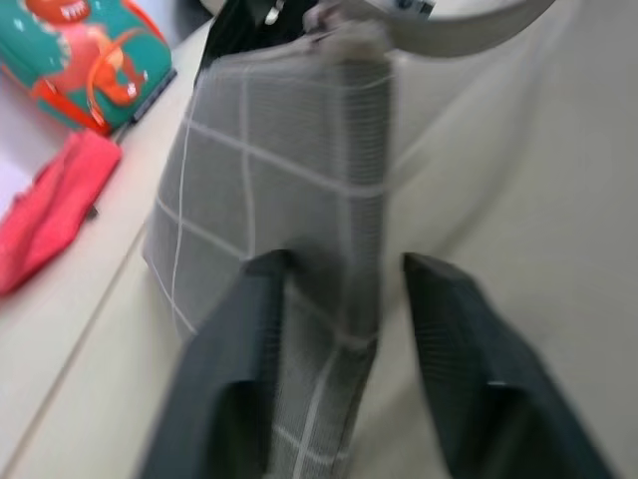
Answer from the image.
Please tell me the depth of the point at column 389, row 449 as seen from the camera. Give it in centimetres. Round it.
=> 10 centimetres.
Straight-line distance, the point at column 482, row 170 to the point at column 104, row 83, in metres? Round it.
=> 0.65 metres.
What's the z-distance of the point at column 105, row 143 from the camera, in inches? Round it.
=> 19 inches.
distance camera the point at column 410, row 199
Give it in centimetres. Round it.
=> 16 centimetres.
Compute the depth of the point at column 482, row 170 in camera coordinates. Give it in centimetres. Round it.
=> 15 centimetres.
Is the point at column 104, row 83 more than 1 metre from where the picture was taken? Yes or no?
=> No.
